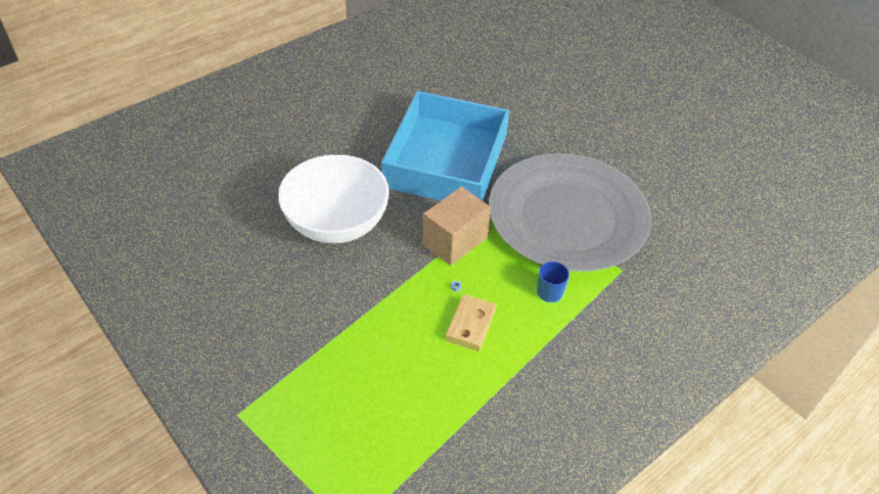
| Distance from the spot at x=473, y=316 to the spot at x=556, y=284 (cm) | 12.2 cm |
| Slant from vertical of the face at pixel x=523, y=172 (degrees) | 72 deg |
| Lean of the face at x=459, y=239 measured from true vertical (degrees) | 1 deg |
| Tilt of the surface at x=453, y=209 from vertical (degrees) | 90 deg |
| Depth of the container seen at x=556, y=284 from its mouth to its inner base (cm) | 3.5 cm |
